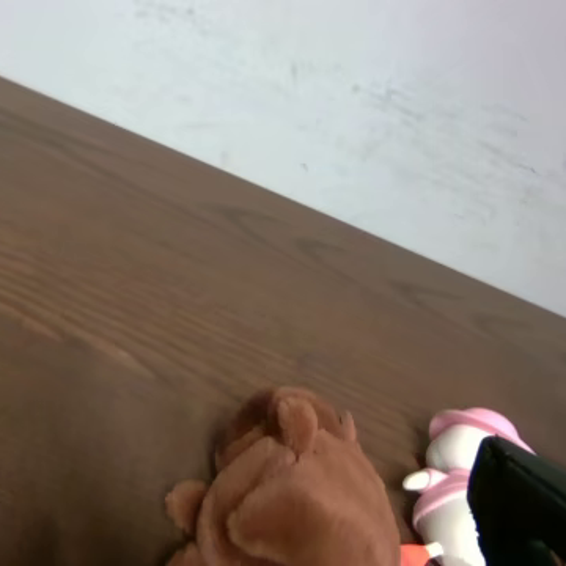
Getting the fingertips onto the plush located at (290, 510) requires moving 2.6 centimetres right, 7.9 centimetres down and 5.6 centimetres forward.
